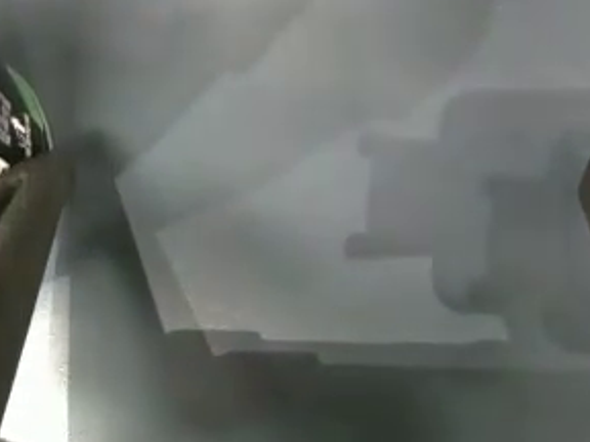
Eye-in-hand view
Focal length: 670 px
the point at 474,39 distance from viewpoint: 6.0 inches
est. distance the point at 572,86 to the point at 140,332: 4.2 inches
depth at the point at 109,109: 5.9 inches
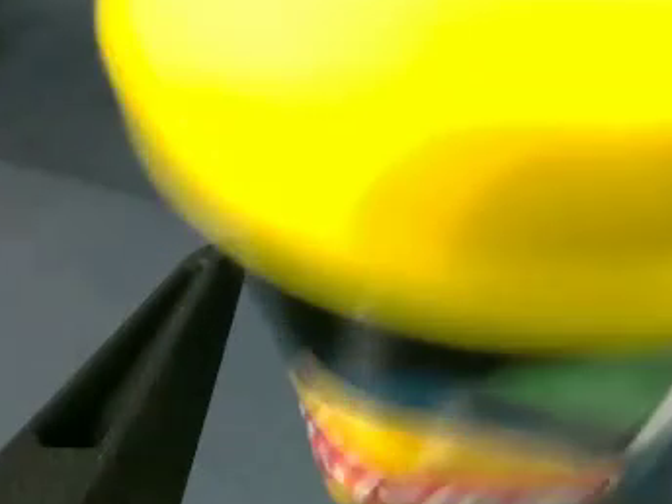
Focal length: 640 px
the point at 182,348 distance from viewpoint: 3.9 inches
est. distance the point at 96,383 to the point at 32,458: 0.5 inches
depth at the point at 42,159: 13.7 inches
